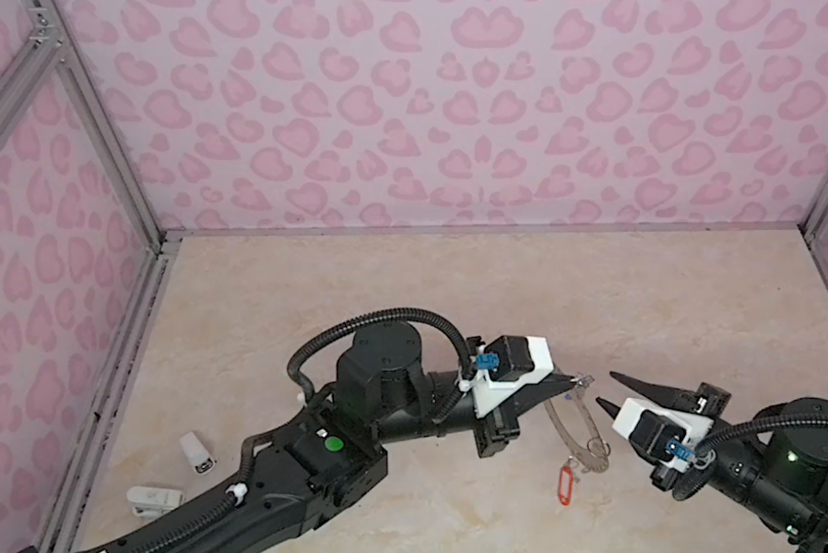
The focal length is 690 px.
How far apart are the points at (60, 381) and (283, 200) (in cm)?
45.4
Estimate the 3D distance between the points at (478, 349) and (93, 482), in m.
0.648
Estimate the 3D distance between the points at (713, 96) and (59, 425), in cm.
109.5
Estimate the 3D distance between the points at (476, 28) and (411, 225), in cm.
39.7
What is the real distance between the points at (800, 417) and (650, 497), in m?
0.435
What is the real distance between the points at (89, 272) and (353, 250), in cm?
41.9
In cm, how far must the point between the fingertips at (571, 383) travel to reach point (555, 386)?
2.8
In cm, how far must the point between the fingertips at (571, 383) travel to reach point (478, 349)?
10.1
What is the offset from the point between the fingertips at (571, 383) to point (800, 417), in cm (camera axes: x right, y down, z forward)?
15.0, 0.7, -14.0
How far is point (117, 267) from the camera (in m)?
1.165
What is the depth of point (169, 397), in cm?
103.1
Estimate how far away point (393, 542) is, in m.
0.886
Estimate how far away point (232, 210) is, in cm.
123.4
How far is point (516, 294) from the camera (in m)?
1.149
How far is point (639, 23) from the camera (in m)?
0.983
